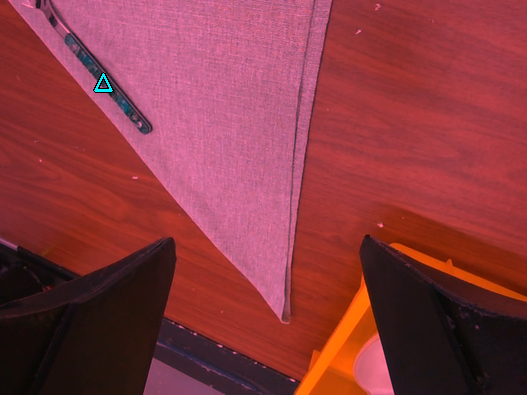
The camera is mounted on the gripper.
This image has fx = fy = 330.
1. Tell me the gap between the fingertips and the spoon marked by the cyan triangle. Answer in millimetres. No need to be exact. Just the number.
273
